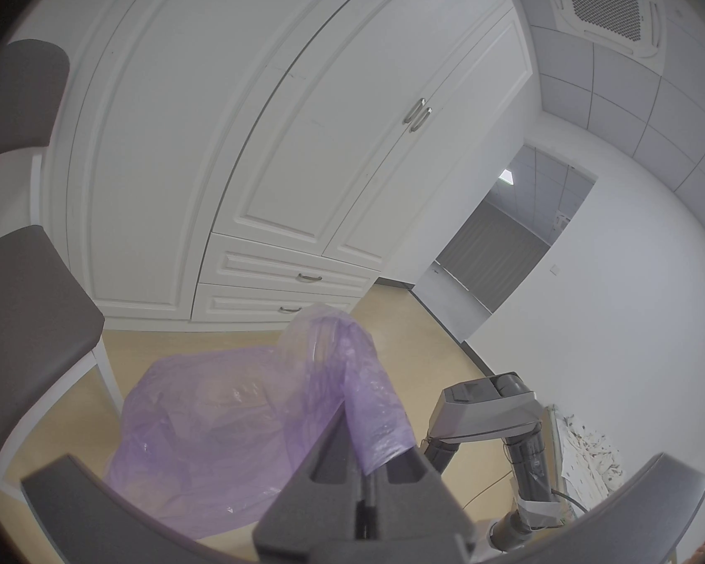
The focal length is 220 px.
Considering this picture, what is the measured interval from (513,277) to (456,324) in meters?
3.71

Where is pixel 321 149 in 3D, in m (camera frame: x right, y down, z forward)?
(-0.088, -0.365, 0.540)

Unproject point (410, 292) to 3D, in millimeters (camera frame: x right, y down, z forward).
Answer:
(739, 135, 2679)

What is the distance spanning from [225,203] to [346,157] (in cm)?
36.4

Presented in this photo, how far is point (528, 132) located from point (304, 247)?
116.34 inches

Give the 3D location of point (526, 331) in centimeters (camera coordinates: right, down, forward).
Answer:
(171.2, 48.4, 171.0)

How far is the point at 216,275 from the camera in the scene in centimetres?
62.3

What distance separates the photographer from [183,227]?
1.563 ft

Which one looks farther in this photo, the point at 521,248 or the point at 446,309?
the point at 521,248

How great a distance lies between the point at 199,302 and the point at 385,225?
76.6 cm

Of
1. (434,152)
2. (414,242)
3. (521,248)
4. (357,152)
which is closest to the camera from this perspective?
(357,152)

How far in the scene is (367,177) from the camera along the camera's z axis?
2.233ft

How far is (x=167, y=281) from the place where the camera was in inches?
20.98

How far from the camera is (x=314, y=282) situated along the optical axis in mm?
895

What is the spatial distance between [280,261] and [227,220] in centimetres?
23.4

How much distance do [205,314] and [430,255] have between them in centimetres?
236.3

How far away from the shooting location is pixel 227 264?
0.62 m

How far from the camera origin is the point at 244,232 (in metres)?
0.59

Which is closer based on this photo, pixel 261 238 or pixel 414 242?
pixel 261 238

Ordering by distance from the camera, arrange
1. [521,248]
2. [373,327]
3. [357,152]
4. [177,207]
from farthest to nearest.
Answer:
[521,248], [373,327], [357,152], [177,207]

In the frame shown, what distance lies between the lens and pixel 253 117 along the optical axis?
0.40 m

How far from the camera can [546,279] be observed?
5.337ft

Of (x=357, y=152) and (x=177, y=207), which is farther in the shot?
(x=357, y=152)
